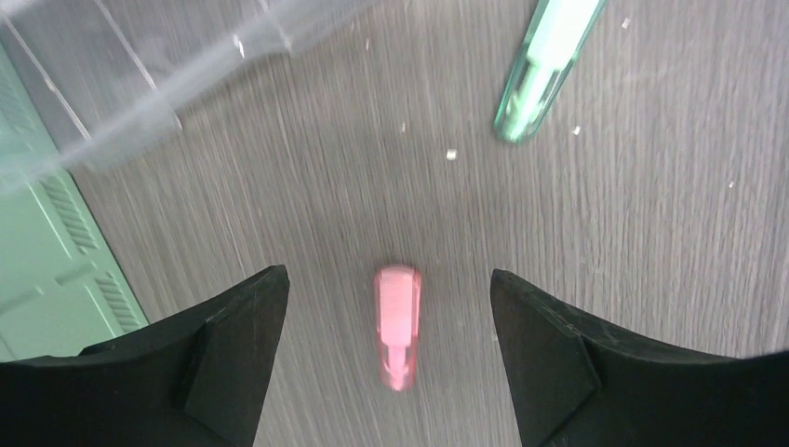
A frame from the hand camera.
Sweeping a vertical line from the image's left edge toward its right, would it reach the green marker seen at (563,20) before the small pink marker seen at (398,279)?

no

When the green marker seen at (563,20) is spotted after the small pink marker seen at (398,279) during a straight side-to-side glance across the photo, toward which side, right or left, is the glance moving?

right

